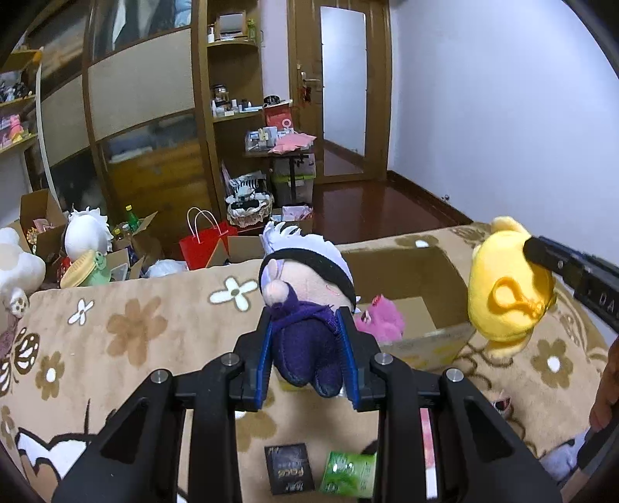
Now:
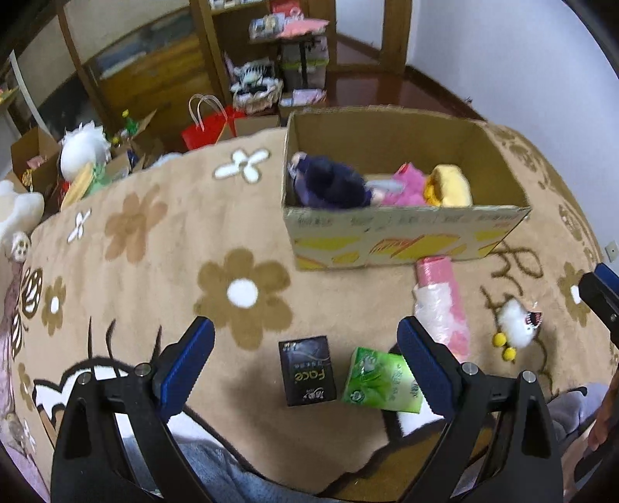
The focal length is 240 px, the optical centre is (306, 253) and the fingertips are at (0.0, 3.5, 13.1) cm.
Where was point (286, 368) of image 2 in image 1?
[271, 466]
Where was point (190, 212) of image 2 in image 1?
[188, 330]
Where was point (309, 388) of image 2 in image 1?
[290, 482]
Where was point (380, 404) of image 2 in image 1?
[352, 493]
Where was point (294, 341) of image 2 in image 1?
[277, 446]
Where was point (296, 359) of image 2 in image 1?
[279, 460]
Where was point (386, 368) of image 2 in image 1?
[356, 465]
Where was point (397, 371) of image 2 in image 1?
[365, 467]
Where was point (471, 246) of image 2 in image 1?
[433, 360]
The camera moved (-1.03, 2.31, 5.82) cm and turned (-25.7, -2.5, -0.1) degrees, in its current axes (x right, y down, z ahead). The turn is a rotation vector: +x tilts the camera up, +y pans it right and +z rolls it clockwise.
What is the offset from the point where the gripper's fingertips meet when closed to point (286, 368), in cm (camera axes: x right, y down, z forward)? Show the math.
Match in image 1: (271, 466)
Lens distortion: too large to triangulate
Estimated depth ≈ 19.6 cm
Right of the camera ≈ -1.8 cm
Down from the camera ≈ 10.3 cm
Offset = (right, down, depth) - fingertips = (-1.8, 10.3, 19.6) - (0.0, 3.5, 13.1) = (-1.8, 6.8, 6.5) cm
Between the fingers? no
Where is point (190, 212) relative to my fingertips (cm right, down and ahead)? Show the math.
Match in image 1: (188, 330)
Lens distortion: too large to triangulate
Estimated depth ≈ 31.1 cm
Right of the camera ≈ -16.7 cm
Down from the camera ≈ -5.8 cm
Offset = (right, down, depth) - fingertips = (-16.7, -5.8, 31.1) - (0.0, 3.5, 13.1) = (-16.7, -9.3, 18.0) cm
Between the fingers? no
